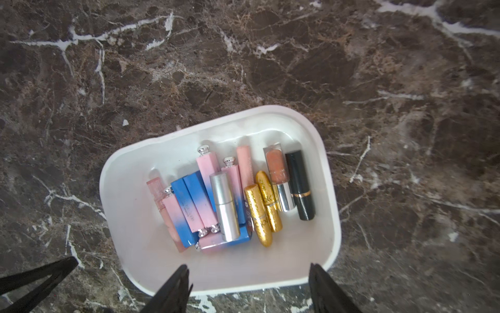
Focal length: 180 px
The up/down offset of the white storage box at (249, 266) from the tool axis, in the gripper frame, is 9.9 centimeters down.
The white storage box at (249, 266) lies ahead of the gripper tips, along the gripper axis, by 6.0 centimeters.
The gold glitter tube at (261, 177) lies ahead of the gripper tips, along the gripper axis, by 12.2 centimeters.
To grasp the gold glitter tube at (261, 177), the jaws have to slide right.
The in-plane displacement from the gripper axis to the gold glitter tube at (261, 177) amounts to 1.5 centimeters to the right and 3.1 centimeters down.
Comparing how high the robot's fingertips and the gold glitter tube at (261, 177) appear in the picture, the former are lower.
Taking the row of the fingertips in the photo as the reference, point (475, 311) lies below it.
